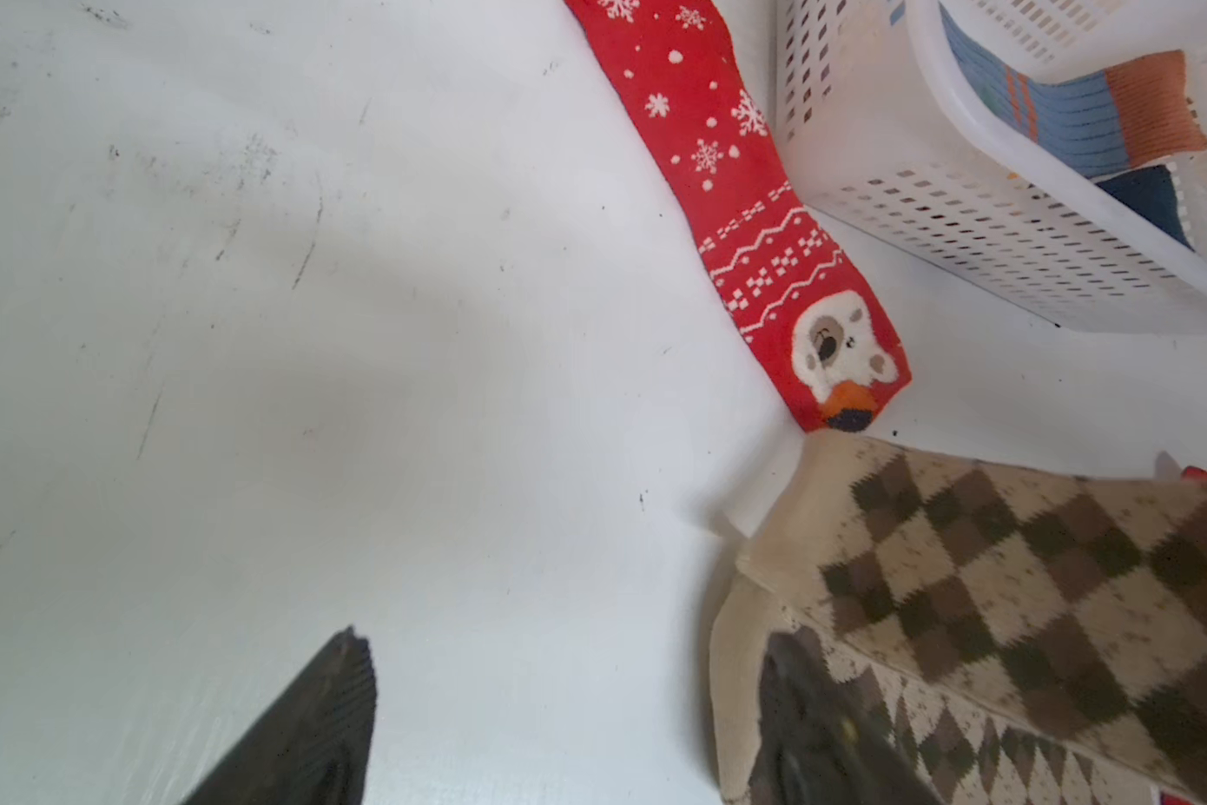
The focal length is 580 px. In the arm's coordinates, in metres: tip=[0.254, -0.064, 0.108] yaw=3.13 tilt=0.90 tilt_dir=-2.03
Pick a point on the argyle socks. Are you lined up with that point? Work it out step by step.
Argyle socks: pixel (1088, 609)
Spot straight below the gripper: (409, 602)
Offset right in the picture ≈ 0.144 m
Offset up in the picture ≈ 0.001 m
Picture right, in the arm's axes = (cos(yaw), sin(yaw)) = (cos(3.13), sin(3.13)) = (-1.000, 0.012)
Picture up, in the arm's axes = (-sin(yaw), cos(yaw)) = (-0.012, -1.000)
Move = offset right × picture right + offset up × picture up = 0.144 × (-1.000, 0.012) + 0.001 × (-0.012, -1.000) = (-0.144, 0.001) m
Target = tip + move = (0.254, -0.064) + (-0.144, 0.001) = (0.110, -0.063) m
Length of the move = √((-0.144)² + 0.001²) = 0.144 m
Lined up (within 0.02 m)? 0.144 ≥ 0.02, so no
